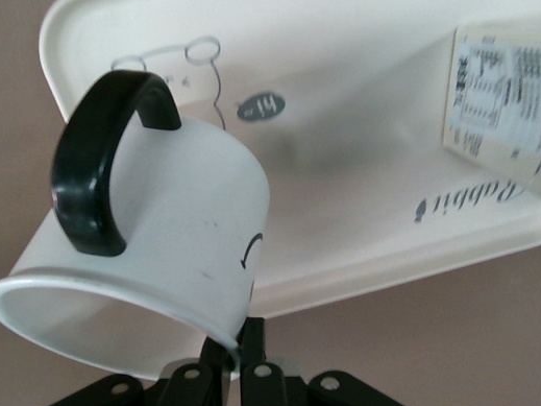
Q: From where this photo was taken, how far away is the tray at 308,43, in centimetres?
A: 22.1 cm
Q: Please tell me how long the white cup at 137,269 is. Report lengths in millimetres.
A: 109 mm
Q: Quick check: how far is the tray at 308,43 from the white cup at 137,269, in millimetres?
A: 161 mm
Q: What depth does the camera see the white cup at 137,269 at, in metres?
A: 0.111 m
